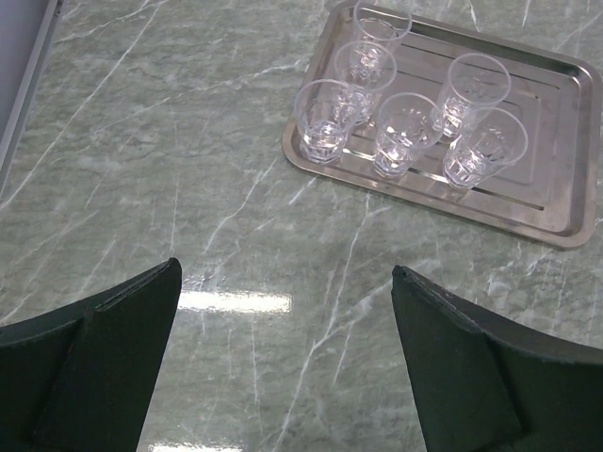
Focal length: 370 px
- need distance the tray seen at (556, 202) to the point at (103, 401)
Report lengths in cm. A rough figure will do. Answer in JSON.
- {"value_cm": 46}
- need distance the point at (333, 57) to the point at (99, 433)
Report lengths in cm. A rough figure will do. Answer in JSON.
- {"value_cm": 46}
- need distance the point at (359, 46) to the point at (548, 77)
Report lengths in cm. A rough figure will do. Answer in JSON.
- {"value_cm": 24}
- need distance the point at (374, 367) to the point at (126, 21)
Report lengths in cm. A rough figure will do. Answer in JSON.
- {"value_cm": 51}
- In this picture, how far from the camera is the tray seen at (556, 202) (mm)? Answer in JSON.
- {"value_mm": 406}
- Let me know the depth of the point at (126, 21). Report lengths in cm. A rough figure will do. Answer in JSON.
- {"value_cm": 47}
